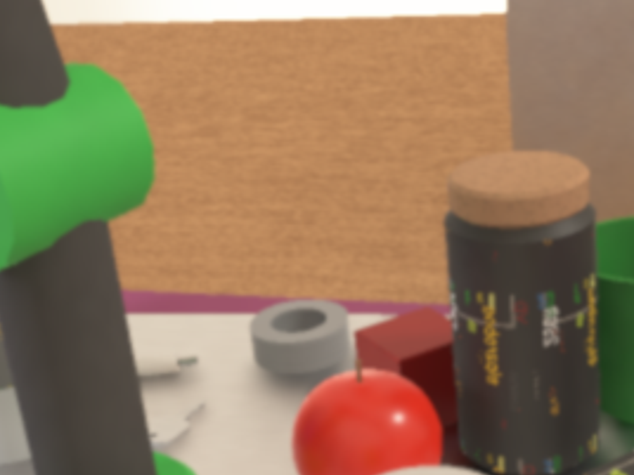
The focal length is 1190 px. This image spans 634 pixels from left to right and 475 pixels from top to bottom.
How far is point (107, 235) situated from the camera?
17.76 inches

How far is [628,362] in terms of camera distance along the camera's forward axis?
0.544 m

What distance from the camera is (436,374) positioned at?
56.5 cm

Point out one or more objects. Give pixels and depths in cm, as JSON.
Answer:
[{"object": "jar", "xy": [523, 310], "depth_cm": 49.0}]

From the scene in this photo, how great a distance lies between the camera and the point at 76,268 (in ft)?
1.433
